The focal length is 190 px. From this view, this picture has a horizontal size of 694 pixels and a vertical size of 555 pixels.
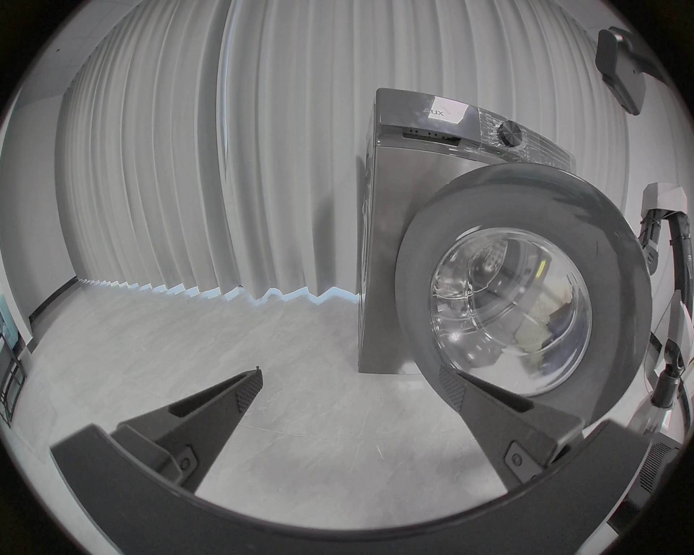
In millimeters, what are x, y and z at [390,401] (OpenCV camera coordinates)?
(151, 432, 573)

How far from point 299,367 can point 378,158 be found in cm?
73.7

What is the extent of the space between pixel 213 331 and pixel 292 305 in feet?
1.471

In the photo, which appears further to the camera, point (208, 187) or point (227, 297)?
point (227, 297)

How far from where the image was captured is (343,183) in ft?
2.690

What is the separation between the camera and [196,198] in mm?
812

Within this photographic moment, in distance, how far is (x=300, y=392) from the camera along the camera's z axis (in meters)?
0.595

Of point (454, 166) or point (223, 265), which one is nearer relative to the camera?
point (454, 166)

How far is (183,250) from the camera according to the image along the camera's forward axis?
960 millimetres

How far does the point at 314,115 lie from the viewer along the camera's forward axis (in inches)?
25.76

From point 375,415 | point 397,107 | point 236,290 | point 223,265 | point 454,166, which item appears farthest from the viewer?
point 236,290

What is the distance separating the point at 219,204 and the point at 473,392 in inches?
47.08

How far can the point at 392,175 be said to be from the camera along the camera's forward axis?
13.52 inches

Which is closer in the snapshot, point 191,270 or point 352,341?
point 352,341

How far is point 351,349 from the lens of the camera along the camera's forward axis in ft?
2.560

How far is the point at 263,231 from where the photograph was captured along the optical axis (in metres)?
0.966

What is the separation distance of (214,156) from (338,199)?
0.705m

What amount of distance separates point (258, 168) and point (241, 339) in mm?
837

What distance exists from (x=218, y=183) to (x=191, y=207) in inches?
8.44

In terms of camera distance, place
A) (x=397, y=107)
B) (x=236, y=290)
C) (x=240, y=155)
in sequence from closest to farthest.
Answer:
1. (x=397, y=107)
2. (x=240, y=155)
3. (x=236, y=290)

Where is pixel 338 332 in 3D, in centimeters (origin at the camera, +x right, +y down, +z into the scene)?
(-3.8, 26.3, 87.5)

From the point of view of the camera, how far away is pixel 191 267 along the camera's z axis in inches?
38.84

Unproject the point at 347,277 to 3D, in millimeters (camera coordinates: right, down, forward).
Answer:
(2, 2, 1056)
